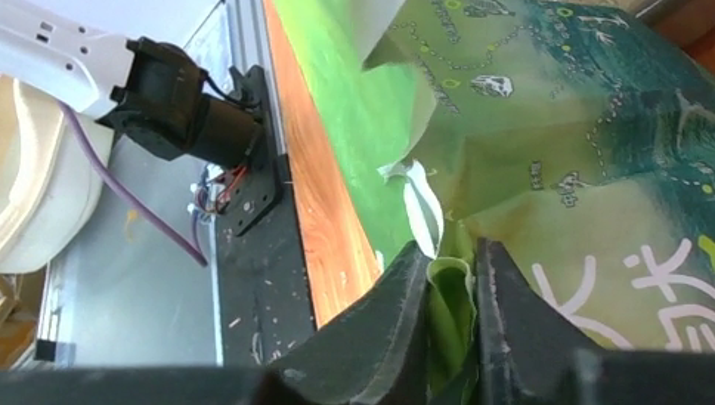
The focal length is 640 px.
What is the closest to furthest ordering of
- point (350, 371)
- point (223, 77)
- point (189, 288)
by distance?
point (350, 371), point (189, 288), point (223, 77)

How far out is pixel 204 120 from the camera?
0.615m

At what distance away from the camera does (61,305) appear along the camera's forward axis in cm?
95.4

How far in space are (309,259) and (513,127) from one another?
1.298ft

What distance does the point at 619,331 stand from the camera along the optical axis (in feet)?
0.462

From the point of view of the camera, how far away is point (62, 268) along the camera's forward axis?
3.280 ft

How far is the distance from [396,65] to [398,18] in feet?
0.078

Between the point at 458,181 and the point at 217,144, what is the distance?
50.7 cm

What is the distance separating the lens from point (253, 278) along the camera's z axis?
1.940ft

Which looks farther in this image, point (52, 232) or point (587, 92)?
point (52, 232)

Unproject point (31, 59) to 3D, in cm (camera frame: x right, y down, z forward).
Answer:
(-24.6, -11.0, 51.9)

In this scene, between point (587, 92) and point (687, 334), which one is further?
point (587, 92)

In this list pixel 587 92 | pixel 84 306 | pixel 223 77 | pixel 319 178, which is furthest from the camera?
pixel 84 306

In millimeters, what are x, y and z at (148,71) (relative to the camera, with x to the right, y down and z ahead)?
(-177, -113, 573)

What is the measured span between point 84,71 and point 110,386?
0.553 m

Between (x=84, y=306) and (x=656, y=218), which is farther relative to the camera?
(x=84, y=306)

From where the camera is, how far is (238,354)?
566 millimetres

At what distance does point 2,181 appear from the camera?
986 millimetres

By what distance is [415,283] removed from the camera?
4.46 inches

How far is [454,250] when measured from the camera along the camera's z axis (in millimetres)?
137

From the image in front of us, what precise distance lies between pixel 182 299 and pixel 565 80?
22.62 inches

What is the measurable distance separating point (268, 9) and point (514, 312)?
0.721 meters

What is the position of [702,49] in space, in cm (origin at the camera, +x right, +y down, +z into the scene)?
(18.4, -8.2, 31.3)
